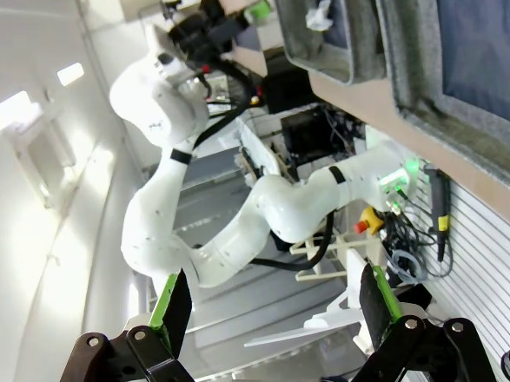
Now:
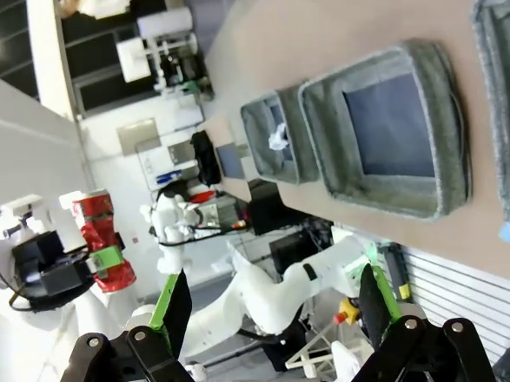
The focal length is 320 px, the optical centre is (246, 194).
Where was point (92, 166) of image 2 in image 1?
[93, 36]
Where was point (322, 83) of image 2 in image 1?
out of view
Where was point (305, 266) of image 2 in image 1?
[332, 168]
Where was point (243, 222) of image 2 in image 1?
[256, 99]
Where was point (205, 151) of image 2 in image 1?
[216, 18]
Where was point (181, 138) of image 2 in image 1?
[187, 2]
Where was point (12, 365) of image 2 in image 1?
[14, 266]
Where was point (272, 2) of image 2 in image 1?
out of view
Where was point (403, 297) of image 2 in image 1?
[440, 229]
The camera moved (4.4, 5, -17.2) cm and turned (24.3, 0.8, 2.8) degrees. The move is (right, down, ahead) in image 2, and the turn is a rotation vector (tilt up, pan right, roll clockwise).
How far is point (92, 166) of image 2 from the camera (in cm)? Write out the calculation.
Same point in image 1: (93, 36)
Lens distortion: too large to triangulate
Depth: about 523.2 cm
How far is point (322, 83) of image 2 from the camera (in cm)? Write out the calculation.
Same point in image 1: out of view, so can't triangulate
Depth: about 54.7 cm
